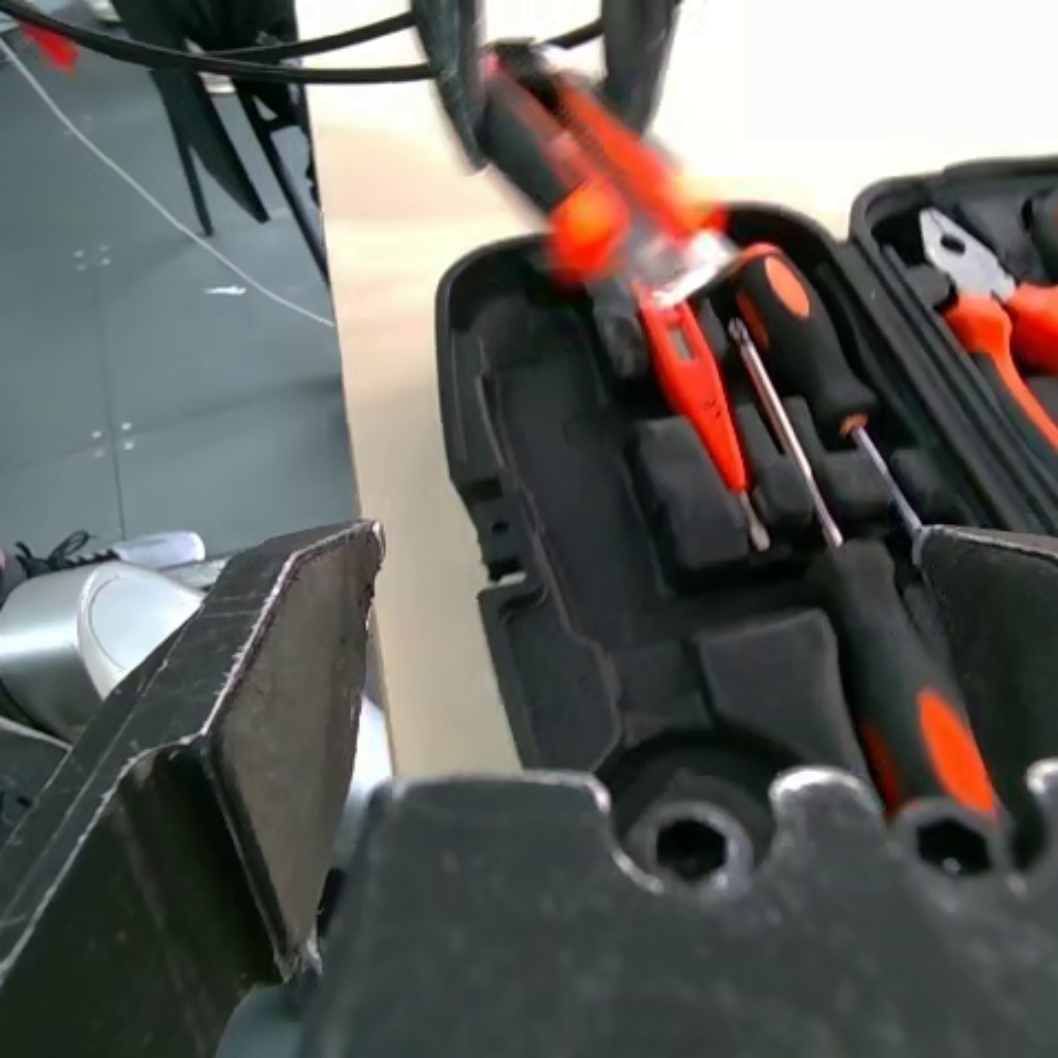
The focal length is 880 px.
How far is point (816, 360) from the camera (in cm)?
27.3
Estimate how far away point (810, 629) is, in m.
0.216
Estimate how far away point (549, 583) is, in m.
0.223
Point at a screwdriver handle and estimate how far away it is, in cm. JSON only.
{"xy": [783, 314], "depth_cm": 28.4}
